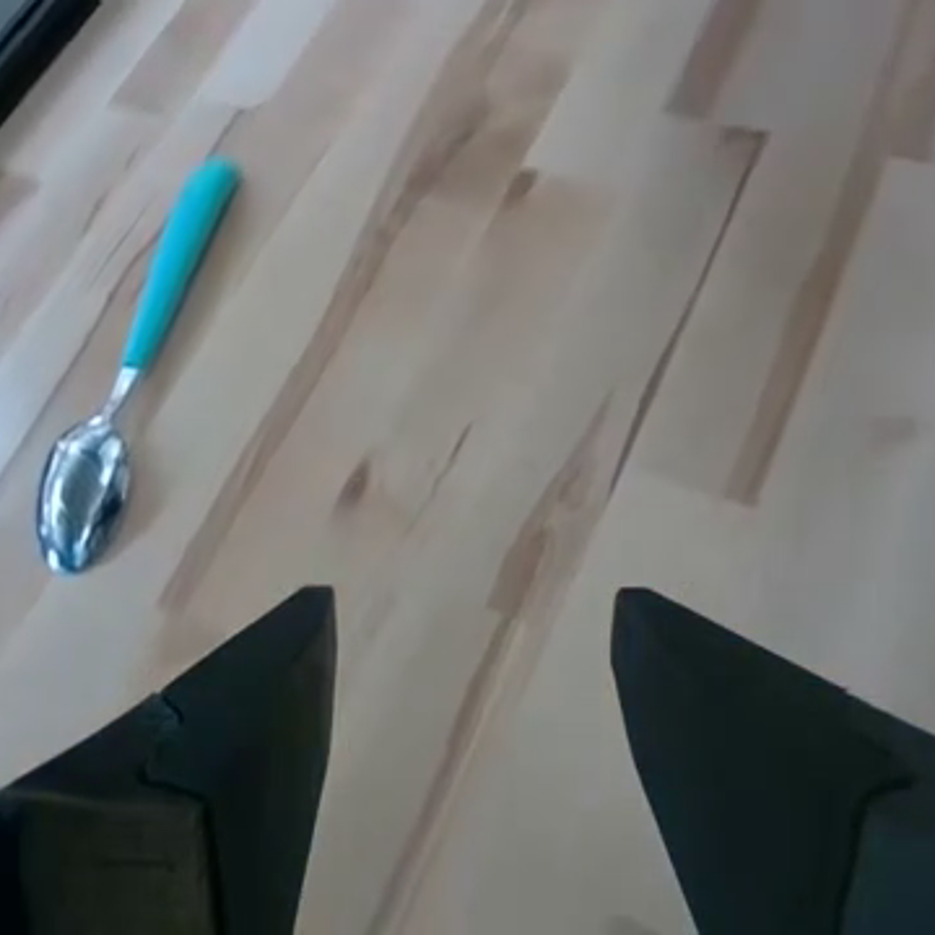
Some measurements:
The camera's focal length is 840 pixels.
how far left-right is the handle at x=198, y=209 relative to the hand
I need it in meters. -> Left by 0.097 meters.
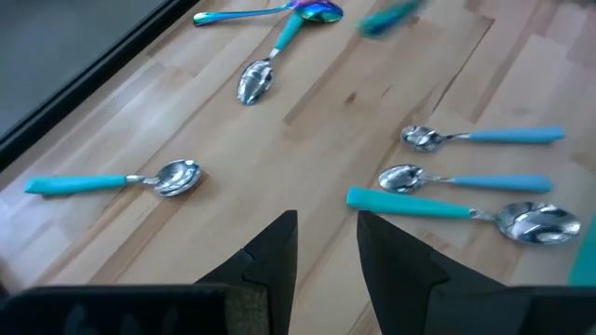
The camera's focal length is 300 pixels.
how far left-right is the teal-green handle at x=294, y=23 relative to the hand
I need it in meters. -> Left by 0.019 meters.
